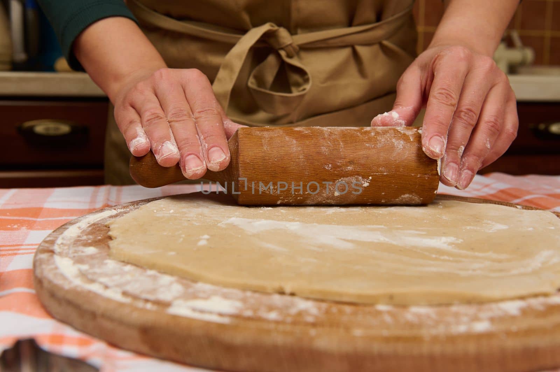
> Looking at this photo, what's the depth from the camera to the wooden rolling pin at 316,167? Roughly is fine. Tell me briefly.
It's about 59 centimeters away.
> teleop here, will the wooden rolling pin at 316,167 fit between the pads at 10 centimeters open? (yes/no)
Yes
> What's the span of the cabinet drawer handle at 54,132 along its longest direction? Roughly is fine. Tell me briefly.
It's 10 centimeters long.
